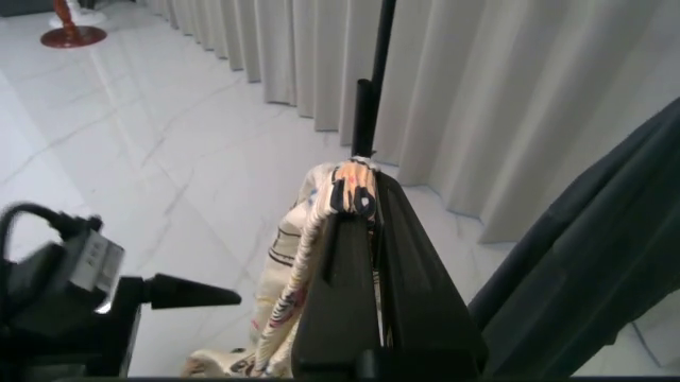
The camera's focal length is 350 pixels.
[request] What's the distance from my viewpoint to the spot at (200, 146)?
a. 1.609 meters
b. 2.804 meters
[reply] a.
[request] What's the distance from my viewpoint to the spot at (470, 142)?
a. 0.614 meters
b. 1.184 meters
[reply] b.
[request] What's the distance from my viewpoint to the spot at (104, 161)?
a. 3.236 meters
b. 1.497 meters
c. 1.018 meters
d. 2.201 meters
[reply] b.
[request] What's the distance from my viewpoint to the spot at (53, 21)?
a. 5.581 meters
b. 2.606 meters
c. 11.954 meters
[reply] b.
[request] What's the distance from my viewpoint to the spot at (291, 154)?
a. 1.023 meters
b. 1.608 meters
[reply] b.
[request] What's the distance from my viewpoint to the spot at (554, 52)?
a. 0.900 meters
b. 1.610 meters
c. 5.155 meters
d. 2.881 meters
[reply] a.
